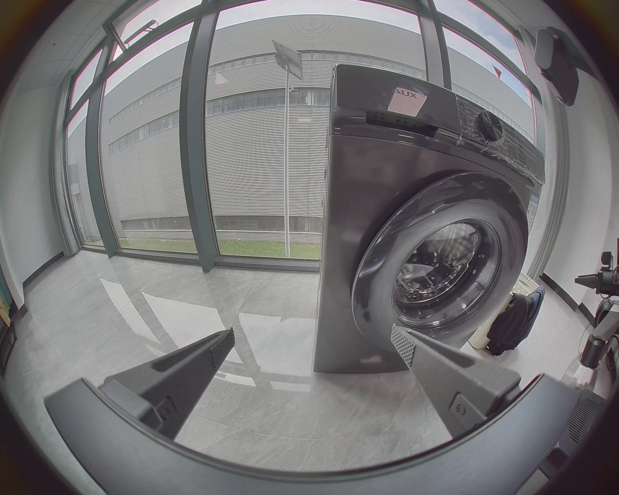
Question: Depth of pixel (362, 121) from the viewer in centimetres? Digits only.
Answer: 20.4

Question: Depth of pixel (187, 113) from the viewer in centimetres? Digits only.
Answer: 65.5

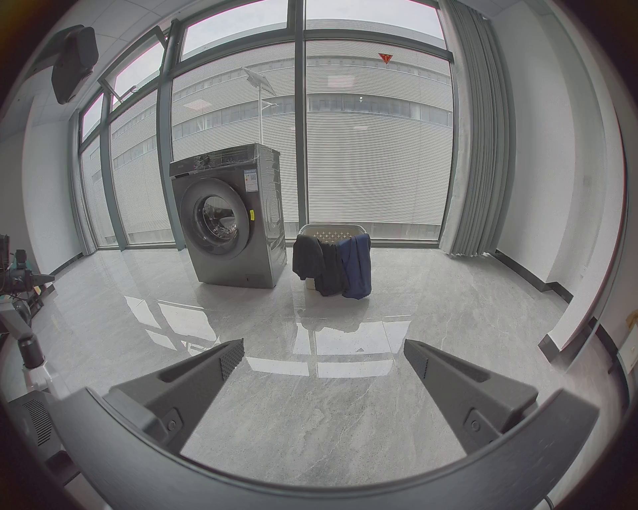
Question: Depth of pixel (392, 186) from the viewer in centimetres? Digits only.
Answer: 147.2

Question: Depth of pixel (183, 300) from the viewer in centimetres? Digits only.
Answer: 91.8

